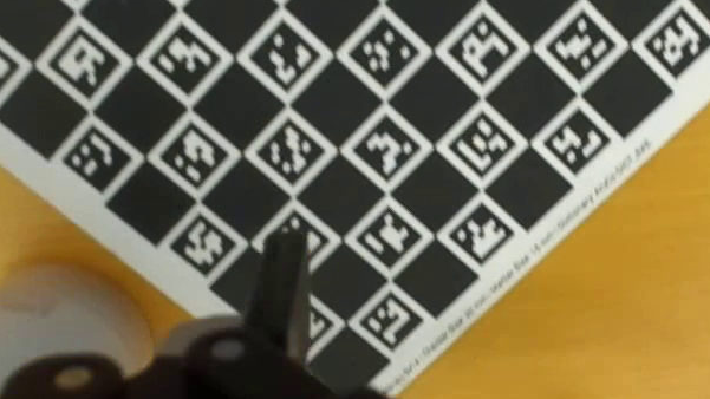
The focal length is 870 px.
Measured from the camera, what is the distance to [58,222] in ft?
0.918

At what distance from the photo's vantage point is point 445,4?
0.240 metres

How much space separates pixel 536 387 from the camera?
29.0 cm

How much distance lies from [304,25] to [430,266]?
84mm

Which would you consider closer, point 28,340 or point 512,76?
point 28,340

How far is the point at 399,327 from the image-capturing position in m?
0.276

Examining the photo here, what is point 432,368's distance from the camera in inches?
11.39

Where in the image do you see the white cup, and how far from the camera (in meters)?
(24, 334), 0.228 meters

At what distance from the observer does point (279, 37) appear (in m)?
0.243

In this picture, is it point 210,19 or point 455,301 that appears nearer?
point 210,19

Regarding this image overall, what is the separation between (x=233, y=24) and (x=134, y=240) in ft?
0.241

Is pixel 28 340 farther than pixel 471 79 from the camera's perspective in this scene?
No

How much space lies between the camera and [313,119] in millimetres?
252

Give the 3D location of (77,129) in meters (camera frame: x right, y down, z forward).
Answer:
(-0.080, -0.021, 0.252)

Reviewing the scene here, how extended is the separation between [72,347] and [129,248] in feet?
0.134

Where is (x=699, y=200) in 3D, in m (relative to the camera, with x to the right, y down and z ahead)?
(0.107, 0.000, 0.267)

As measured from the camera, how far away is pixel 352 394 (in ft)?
0.326

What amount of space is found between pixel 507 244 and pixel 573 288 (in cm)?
3.0
